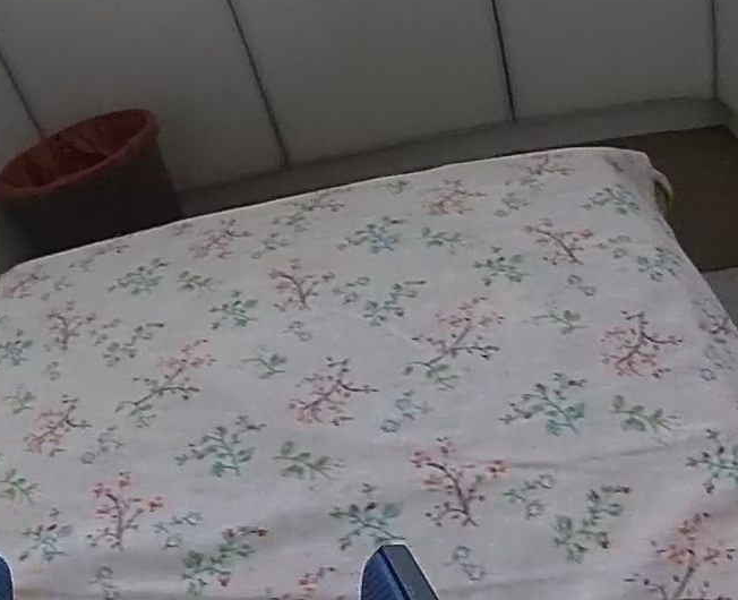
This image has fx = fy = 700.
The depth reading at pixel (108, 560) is 361mm.
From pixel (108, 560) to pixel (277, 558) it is 102mm.
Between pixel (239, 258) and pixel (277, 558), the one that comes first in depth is pixel (277, 558).
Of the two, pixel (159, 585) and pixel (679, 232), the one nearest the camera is pixel (159, 585).
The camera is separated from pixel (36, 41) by 996mm.
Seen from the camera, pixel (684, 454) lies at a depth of 354mm.
